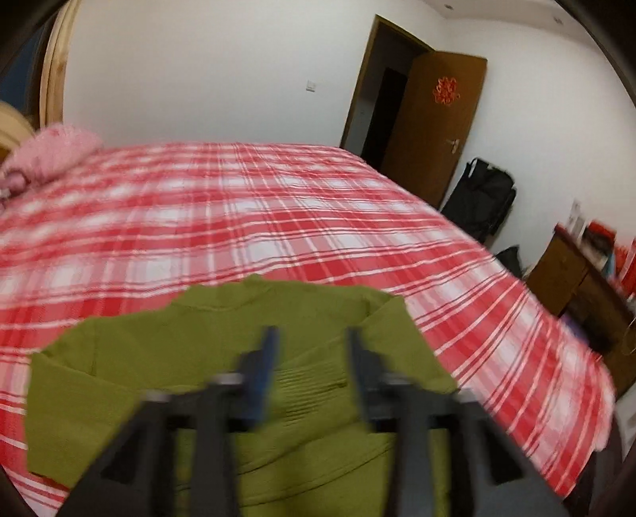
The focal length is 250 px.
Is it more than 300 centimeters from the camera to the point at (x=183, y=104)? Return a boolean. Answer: False
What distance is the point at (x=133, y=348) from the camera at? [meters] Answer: It's roughly 0.196 meters from the lens.
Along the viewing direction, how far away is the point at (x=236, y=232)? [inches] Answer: The point at (x=236, y=232) sits about 16.2 inches away.
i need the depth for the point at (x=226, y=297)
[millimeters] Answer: Depth: 286 millimeters.
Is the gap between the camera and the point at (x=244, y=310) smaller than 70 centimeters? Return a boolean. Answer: True
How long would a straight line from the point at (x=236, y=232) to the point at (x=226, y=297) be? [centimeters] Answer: Roughly 16.2 centimeters.
